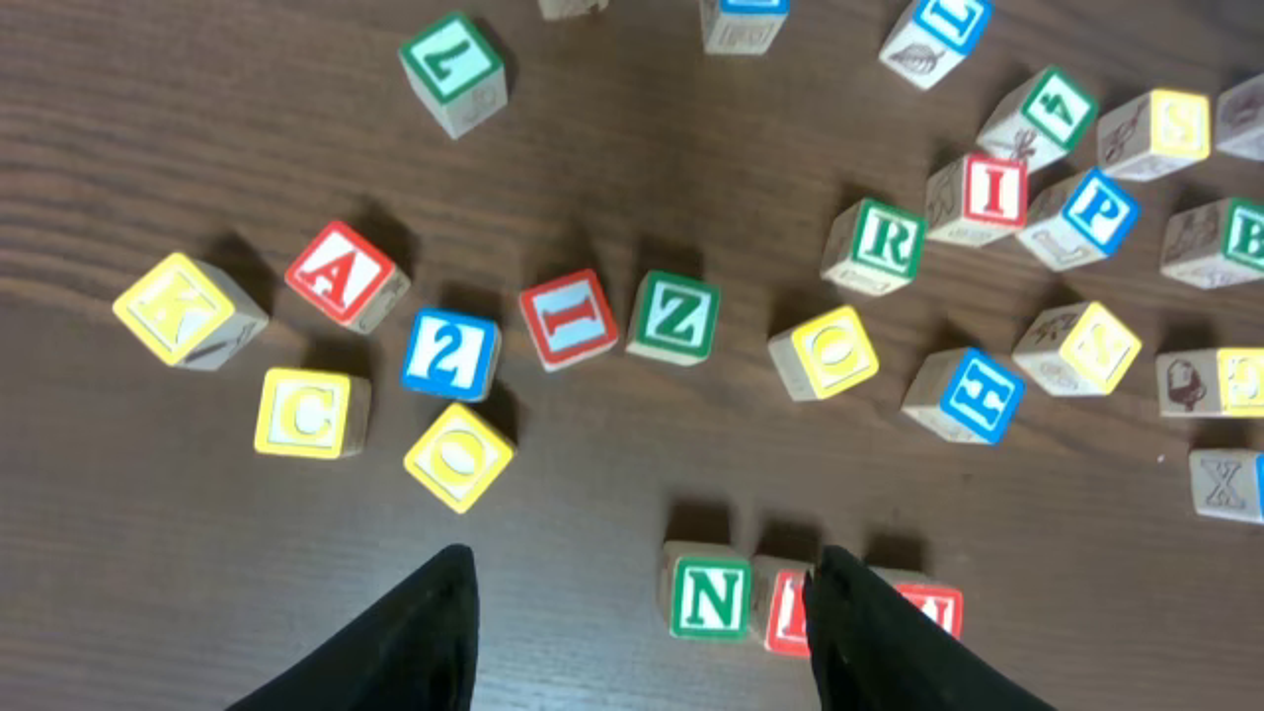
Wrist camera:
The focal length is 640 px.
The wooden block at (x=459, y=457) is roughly 2.9 cm across.
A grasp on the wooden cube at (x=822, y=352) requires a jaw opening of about 3.8 cm.
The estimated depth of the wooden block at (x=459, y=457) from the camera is 23.3 cm.
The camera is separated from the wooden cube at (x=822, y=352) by 25.6 cm.
